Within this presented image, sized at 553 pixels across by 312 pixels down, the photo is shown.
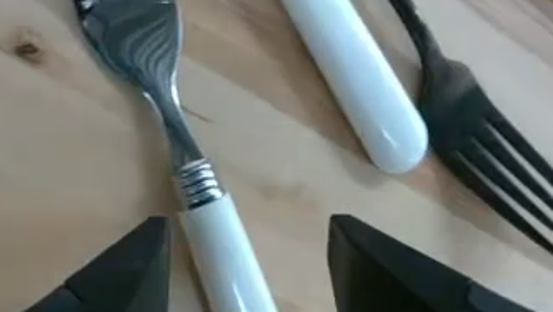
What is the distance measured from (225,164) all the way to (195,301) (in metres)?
0.035

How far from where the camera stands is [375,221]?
0.157 m

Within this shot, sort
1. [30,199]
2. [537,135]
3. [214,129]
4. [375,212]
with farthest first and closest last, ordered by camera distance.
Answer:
[537,135] → [375,212] → [214,129] → [30,199]

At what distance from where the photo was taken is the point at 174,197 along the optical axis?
0.130 metres

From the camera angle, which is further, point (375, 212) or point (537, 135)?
point (537, 135)

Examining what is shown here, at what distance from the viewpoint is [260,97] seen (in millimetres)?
139

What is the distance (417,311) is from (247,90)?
7.8 cm

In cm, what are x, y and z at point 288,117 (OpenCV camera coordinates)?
(0.3, -1.0, 14.3)

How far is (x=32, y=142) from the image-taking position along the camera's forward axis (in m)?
0.113

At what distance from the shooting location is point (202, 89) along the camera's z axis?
0.432 feet

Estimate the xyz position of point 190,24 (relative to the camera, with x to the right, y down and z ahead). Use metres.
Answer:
(-0.021, -0.032, 0.130)

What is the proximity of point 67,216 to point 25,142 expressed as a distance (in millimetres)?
19

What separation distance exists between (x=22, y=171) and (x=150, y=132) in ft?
0.100

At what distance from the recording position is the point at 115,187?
122 millimetres

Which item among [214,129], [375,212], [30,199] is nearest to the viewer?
[30,199]

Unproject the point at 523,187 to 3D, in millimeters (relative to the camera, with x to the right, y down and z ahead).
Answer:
(79, 10, 186)

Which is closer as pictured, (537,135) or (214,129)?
(214,129)

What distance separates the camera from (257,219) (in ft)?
0.460

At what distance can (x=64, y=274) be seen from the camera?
11.7 centimetres

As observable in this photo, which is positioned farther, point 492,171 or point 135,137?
point 492,171

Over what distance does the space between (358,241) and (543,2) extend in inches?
5.38

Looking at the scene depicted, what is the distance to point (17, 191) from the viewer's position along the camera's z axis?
112mm

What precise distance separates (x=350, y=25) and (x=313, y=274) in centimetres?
6.7
